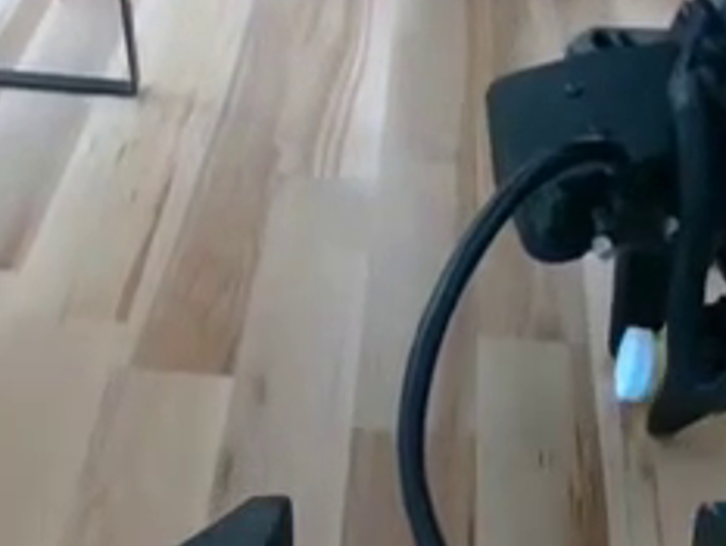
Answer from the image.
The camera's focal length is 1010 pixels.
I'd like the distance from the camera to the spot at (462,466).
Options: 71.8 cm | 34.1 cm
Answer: 34.1 cm
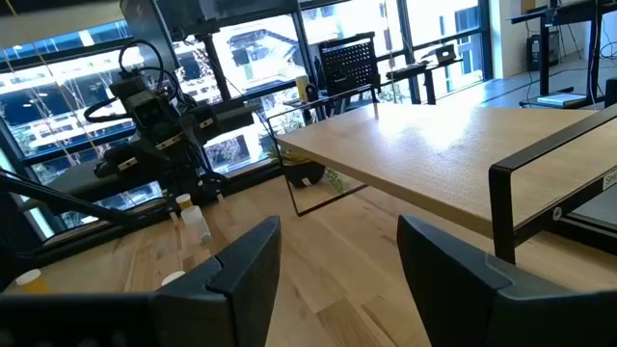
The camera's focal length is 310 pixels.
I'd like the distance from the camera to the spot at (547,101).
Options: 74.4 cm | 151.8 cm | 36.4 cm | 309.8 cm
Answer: 309.8 cm
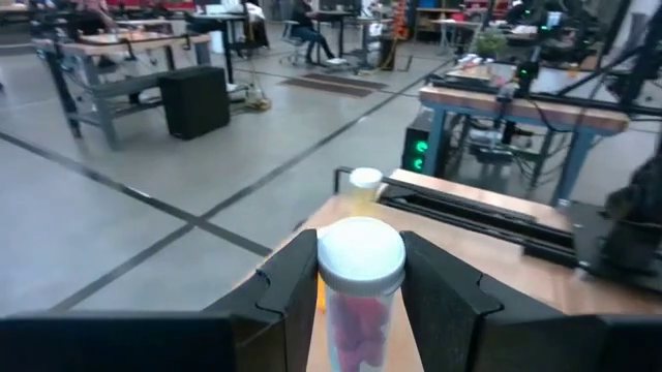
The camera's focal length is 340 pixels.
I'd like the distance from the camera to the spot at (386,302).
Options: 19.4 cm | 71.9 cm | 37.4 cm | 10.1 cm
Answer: 10.1 cm
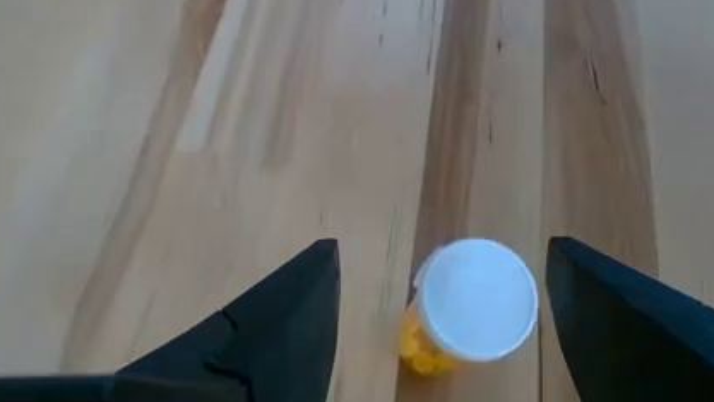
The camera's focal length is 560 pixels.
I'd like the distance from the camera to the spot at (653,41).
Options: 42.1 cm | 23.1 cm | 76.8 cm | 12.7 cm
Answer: 23.1 cm
